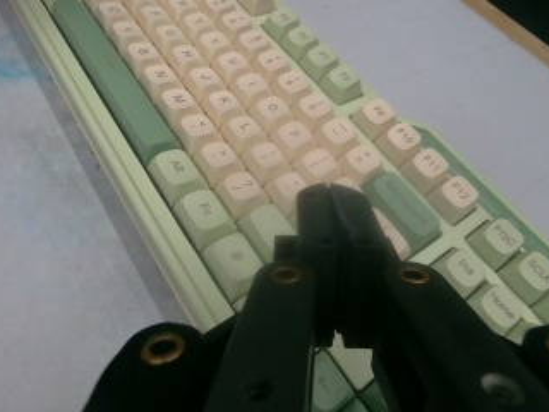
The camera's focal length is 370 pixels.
Prompt: Tell me how far into the scene point (350, 369) sits, measured from the camera.
1) 12.5 centimeters
2) 20.3 centimeters
Response: 1

Prompt: Tell me how far into the scene point (402, 155) sits, measured from the camera.
1) 17.6 centimeters
2) 9.1 centimeters
Response: 1

Prompt: Tell me how far into the scene point (153, 333) sits, measured from the camera.
1) 6.3 centimeters
2) 11.4 centimeters
3) 3.5 centimeters
Response: 1

